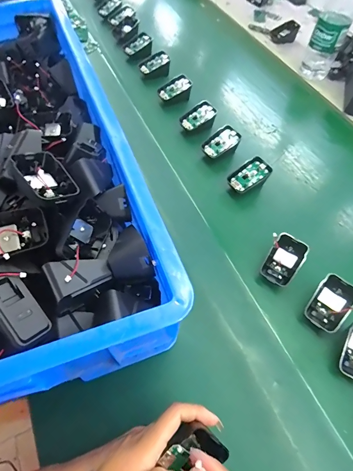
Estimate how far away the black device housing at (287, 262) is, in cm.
42.5
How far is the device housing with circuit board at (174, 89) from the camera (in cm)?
63.5
